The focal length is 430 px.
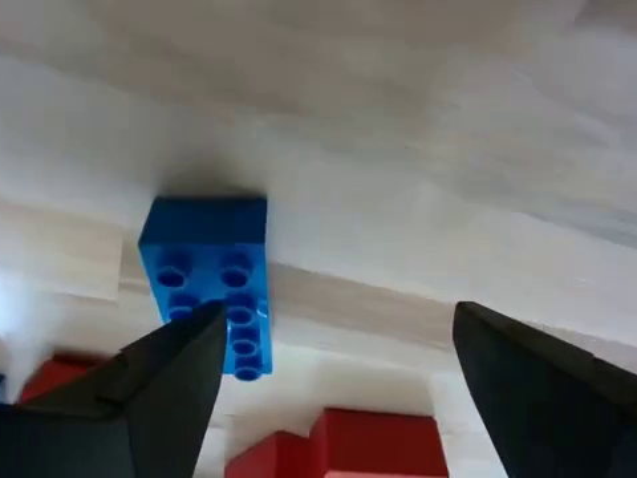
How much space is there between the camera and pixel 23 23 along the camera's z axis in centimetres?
8.6

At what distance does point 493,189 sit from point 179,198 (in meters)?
0.090

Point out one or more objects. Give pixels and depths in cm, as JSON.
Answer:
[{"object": "blue block", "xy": [206, 271], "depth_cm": 11.2}]

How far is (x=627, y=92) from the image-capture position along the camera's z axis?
0.357 feet

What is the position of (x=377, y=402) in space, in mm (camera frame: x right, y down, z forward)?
(30, 83, 219)

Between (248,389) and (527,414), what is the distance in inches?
5.83

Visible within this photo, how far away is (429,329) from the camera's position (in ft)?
0.578

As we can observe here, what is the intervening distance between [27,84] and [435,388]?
0.665 feet

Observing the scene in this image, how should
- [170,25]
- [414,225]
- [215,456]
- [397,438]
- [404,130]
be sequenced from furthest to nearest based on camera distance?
[215,456]
[397,438]
[414,225]
[404,130]
[170,25]

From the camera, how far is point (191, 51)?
9.3 cm

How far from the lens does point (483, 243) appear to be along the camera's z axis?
0.469ft

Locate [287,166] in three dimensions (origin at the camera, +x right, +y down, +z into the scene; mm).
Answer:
(-8, -19, 116)

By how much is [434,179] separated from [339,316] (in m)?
0.067

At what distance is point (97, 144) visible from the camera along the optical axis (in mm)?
106

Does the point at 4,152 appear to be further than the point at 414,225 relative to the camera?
No

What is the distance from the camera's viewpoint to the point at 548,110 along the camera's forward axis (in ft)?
0.362

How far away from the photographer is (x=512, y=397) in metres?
0.080

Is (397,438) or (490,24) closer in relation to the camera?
(490,24)
